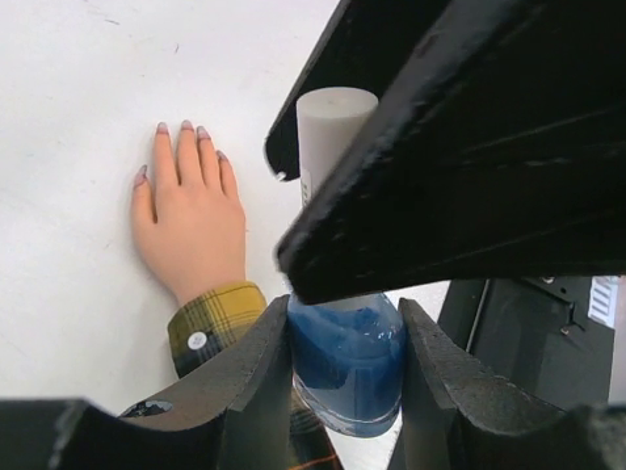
Query: What's the camera's distance to the blue polish bottle located at [349, 380]?
A. 2.5 in
B. 4.6 in
Result: B
Query: Range to the table located at [36, 58]?
A. 4.4 in
B. 19.5 in
C. 7.2 in
D. 11.8 in
Result: B
Query: distance camera the spot at pixel [610, 361]
A. 8.3 in
B. 17.6 in
C. 3.9 in
D. 37.4 in
Result: B
Query: Is the camera more than 36 in away from the spot at pixel [8, 206]?
A. Yes
B. No
Result: B
Query: Find how much deeper the spot at pixel [155, 63] is than the spot at pixel [424, 147] in this image.
A. 17.7 in
B. 12.3 in
C. 8.6 in
Result: A
Query: How far apart are the spot at pixel [155, 63] and the table located at [36, 58] in real space, point to point?
A. 1.1 in
B. 4.1 in
C. 2.1 in
Result: B
Query: Estimate the camera's range to the spot at pixel [42, 340].
A. 14.5 in
B. 7.2 in
Result: A
